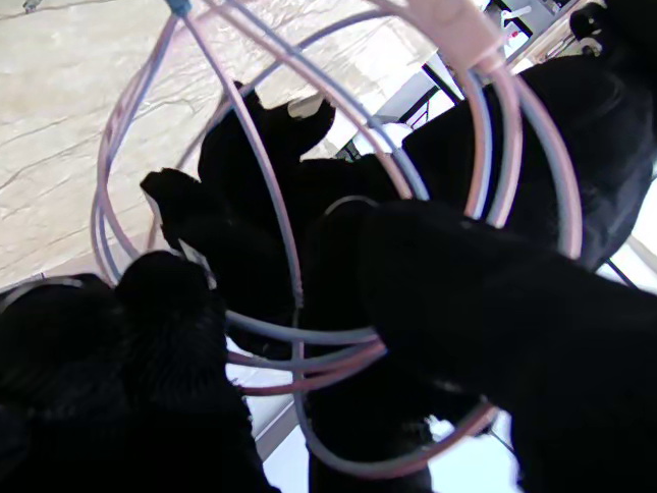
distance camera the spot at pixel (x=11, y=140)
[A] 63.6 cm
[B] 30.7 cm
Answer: B
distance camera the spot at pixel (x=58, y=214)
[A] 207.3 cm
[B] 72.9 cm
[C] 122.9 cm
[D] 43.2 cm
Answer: D
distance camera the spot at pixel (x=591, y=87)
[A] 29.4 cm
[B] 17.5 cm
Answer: B
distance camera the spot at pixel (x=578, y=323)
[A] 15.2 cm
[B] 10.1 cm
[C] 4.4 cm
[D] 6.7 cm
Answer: D
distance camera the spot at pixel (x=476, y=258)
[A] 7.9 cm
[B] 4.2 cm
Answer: A
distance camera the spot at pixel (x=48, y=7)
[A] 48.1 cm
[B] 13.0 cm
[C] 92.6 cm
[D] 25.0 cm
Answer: D
